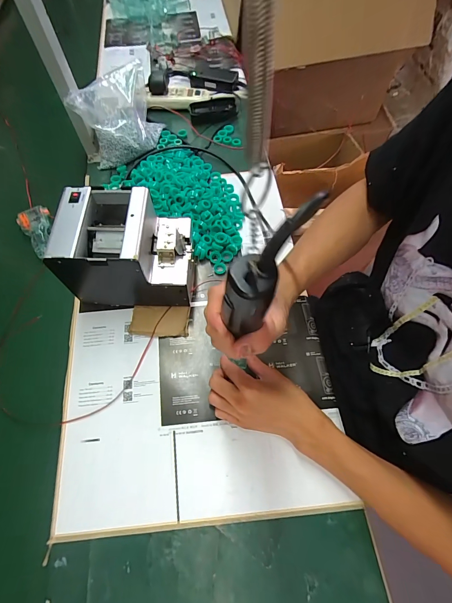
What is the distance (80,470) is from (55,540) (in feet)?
0.256

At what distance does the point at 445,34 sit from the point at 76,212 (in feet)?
4.272

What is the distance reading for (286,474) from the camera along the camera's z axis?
409 mm

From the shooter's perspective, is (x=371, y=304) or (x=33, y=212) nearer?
(x=371, y=304)

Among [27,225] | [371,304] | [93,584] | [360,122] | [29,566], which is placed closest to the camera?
[93,584]

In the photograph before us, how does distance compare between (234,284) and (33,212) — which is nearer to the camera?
(234,284)

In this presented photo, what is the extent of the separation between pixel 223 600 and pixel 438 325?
38.9 cm

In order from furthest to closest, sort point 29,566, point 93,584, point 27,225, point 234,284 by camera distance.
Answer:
point 29,566, point 27,225, point 93,584, point 234,284

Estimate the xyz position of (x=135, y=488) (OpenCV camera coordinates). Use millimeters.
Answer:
(-123, 247, 390)

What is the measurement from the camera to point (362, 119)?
119.4cm

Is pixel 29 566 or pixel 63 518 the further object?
pixel 29 566

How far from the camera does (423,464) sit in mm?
369

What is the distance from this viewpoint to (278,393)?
0.391 m

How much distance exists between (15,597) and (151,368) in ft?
1.958

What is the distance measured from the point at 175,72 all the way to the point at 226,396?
80.7cm

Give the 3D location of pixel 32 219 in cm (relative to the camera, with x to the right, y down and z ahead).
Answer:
(-38.5, -16.1, 55.7)

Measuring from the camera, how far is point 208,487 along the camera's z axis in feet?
1.293

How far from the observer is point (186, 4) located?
3.092ft

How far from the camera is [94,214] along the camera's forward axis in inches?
16.99

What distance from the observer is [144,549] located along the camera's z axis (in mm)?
361

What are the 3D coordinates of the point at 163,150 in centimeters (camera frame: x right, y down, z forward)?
(-14.4, -33.2, 64.6)

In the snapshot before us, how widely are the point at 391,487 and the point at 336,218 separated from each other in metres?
0.337

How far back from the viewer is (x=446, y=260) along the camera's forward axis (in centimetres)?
31.1
